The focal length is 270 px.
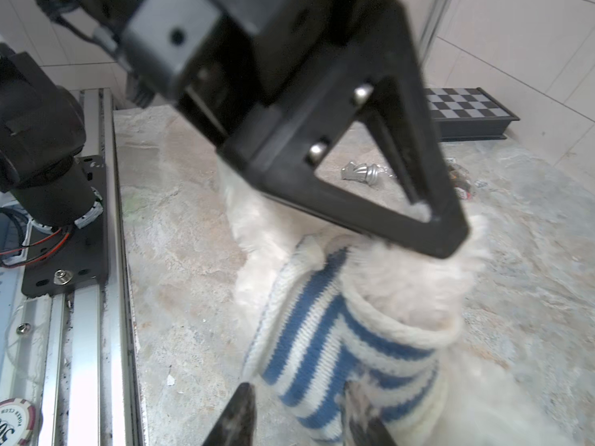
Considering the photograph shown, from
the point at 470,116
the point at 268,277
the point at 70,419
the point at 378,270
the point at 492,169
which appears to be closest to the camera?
the point at 378,270

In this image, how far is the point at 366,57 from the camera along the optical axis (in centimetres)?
8.3

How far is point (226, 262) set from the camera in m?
0.307

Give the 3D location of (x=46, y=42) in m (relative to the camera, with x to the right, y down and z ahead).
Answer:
(-0.406, -0.273, 0.455)

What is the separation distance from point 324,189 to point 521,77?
2.268ft

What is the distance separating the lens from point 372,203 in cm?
9.4

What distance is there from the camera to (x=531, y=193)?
0.451 metres

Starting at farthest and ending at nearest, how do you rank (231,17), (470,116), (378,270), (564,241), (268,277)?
(470,116) → (564,241) → (268,277) → (378,270) → (231,17)

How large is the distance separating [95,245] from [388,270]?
0.314 m

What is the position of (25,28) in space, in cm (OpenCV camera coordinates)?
(-42.1, -28.2, 43.6)

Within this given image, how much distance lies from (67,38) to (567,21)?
32.80 inches

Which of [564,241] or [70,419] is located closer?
[70,419]

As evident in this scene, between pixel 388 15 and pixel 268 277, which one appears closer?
pixel 388 15

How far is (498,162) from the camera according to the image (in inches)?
19.78

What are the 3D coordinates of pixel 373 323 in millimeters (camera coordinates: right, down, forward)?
(29, 36, 103)

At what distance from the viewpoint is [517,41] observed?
0.560 m

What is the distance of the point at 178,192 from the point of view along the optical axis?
0.370 m

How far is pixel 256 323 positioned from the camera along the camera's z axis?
127 millimetres

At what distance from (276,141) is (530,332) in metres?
0.358

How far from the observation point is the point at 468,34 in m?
0.638

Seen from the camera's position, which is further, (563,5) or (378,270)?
(563,5)

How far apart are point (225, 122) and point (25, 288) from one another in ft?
0.988

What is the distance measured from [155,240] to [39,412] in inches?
6.69
